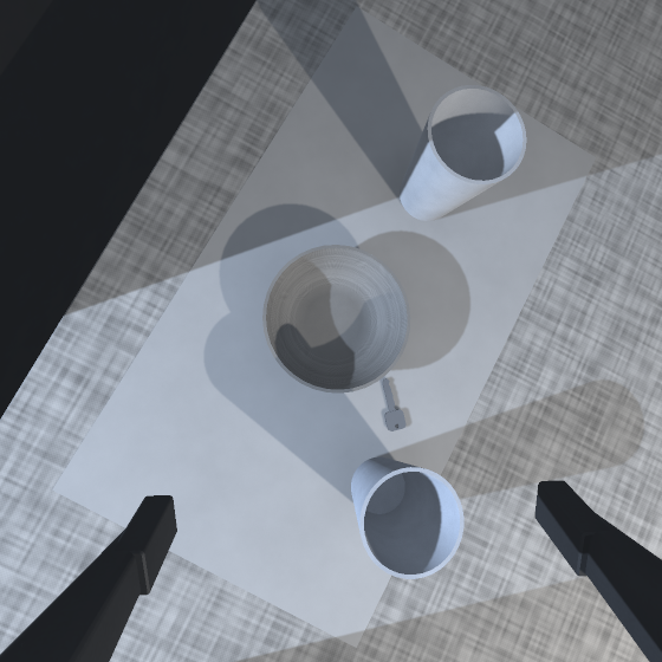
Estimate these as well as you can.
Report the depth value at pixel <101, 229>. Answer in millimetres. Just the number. 957
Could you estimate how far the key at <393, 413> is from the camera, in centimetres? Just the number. 41.4
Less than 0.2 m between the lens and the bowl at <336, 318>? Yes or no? no
